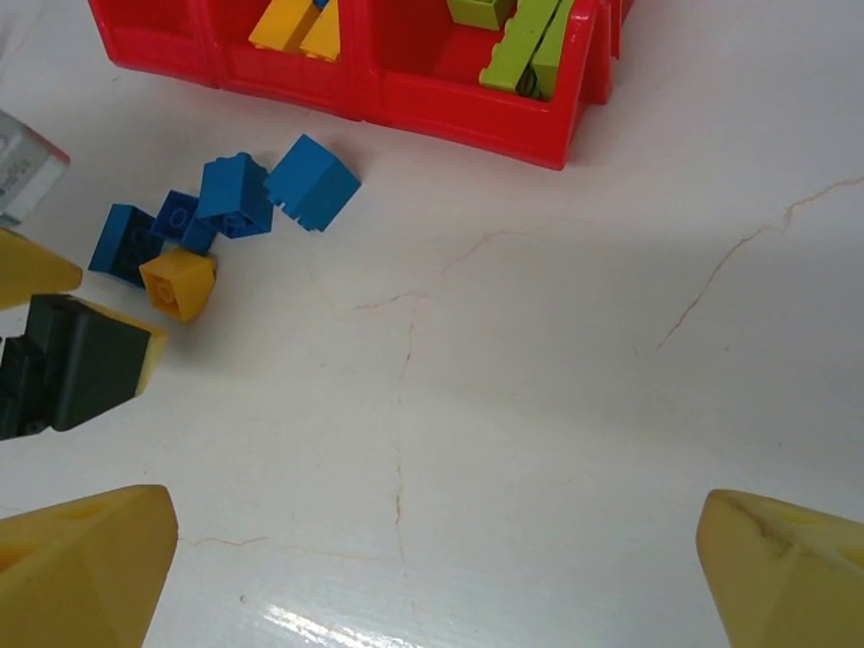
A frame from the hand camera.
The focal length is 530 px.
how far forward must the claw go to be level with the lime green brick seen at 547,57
Roughly 22 cm.
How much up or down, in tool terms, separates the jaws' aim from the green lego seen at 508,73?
Up 7 cm.
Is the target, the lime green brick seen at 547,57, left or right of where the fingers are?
Right.
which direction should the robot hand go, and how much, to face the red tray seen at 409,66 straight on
Left 2 cm / up 7 cm.
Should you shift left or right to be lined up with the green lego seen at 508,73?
Right.
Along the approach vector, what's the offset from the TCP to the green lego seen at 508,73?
Roughly 23 cm.
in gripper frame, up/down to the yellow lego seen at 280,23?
Up 9 cm.
